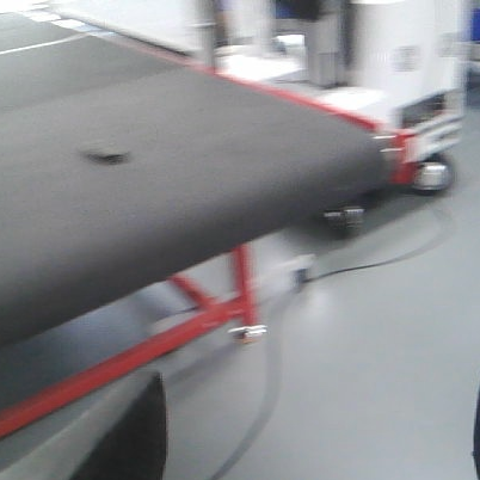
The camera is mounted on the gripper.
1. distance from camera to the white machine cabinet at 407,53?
217.9 centimetres
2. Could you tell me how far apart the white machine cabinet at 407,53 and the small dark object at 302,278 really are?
92.5 centimetres
